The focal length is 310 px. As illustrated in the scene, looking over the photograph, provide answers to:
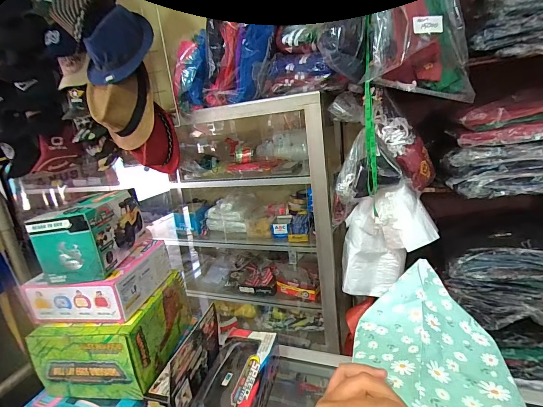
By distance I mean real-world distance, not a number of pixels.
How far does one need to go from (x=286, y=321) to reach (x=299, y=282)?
0.957 ft

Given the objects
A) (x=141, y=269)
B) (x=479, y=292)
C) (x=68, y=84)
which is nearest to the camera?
(x=141, y=269)

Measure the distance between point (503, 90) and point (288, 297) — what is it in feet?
3.292

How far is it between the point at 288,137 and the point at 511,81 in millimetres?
704

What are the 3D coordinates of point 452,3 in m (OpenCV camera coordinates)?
(0.375, -0.417, 0.640)

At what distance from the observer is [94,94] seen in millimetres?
866

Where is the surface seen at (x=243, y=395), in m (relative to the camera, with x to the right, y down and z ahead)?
(-0.037, 0.256, 0.407)

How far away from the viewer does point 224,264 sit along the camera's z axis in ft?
4.377

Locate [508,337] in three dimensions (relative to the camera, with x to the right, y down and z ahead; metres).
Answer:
(0.699, 0.396, 0.918)

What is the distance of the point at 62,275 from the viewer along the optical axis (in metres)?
0.371

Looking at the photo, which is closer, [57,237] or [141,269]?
[57,237]

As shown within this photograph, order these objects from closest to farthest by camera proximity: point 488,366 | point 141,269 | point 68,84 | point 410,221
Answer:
point 488,366 < point 141,269 < point 410,221 < point 68,84

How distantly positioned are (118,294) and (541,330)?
112.3 cm

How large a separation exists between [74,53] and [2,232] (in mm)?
669

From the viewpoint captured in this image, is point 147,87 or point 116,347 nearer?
point 116,347

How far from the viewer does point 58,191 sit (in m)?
2.078

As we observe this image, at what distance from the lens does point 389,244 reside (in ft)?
2.636

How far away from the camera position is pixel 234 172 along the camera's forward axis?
1049mm

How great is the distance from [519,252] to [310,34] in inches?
30.82

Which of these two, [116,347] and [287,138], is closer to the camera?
[116,347]

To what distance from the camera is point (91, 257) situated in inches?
14.31

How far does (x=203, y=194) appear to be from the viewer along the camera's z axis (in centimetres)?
149.9

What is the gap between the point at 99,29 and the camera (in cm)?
75.0
